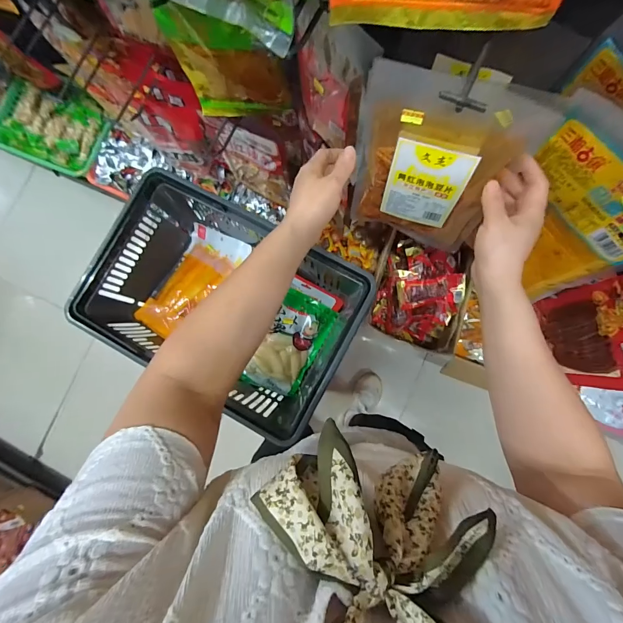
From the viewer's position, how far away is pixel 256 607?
0.494 feet

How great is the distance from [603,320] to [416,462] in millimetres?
597

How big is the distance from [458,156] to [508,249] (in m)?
0.12

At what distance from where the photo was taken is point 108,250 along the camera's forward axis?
605 mm

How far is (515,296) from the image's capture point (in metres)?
0.33

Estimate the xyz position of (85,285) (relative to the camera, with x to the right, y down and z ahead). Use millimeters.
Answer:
(-403, -46, 594)

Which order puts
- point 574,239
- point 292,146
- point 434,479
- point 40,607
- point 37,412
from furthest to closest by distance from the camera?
point 37,412, point 292,146, point 574,239, point 434,479, point 40,607

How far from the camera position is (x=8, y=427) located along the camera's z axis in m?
1.49

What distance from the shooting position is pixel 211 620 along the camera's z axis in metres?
0.15

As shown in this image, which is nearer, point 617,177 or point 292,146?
point 617,177

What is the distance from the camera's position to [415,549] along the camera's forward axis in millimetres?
173

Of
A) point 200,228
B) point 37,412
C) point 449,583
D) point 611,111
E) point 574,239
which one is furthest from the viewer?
point 37,412

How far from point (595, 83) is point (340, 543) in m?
0.50

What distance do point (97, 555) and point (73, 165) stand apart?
1373mm

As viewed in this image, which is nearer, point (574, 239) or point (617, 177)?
point (617, 177)

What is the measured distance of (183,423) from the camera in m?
0.27

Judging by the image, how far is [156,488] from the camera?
0.657 ft

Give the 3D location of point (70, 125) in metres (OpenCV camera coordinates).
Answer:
(-0.829, -0.641, 1.150)

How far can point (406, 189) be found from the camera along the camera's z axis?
0.43 metres

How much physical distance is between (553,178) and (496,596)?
0.40m

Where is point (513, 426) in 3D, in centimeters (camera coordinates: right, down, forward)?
(19.9, 11.4, 33.0)

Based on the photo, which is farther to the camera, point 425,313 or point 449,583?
point 425,313

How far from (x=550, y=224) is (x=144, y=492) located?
49.5 cm
